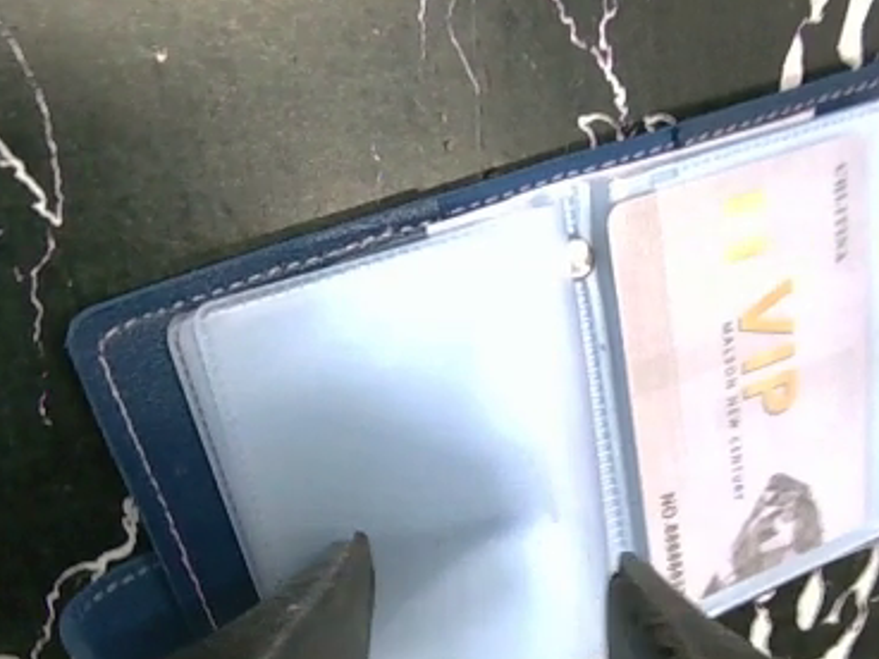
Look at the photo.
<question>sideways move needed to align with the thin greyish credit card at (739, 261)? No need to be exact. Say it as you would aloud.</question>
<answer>right five centimetres</answer>
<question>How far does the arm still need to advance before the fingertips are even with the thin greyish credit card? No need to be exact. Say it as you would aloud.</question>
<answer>six centimetres</answer>
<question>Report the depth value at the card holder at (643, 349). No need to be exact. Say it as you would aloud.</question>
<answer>seventeen centimetres</answer>
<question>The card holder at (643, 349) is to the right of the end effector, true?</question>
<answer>yes</answer>
